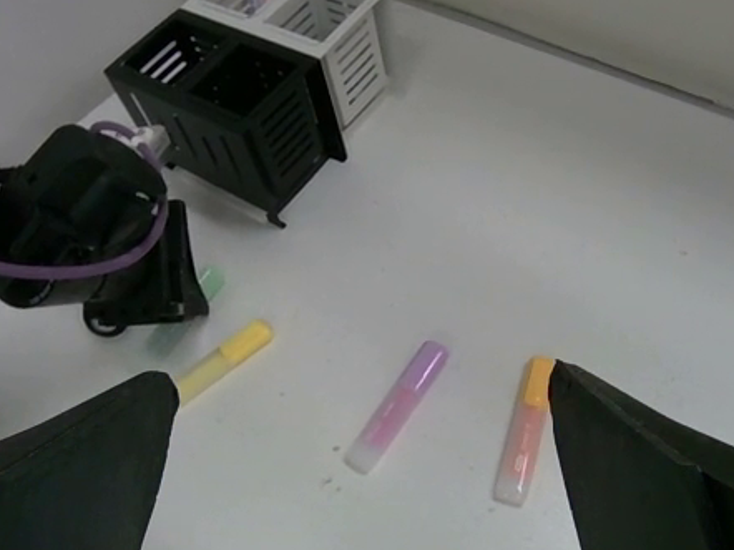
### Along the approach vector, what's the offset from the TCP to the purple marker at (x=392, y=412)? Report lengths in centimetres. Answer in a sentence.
Along the tool axis, the purple marker at (x=392, y=412) sits beyond the tool tip by 18.5 centimetres.

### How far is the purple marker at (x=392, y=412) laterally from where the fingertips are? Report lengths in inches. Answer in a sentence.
The arm's lateral step to align the jaws with the purple marker at (x=392, y=412) is 0.5 inches to the right.

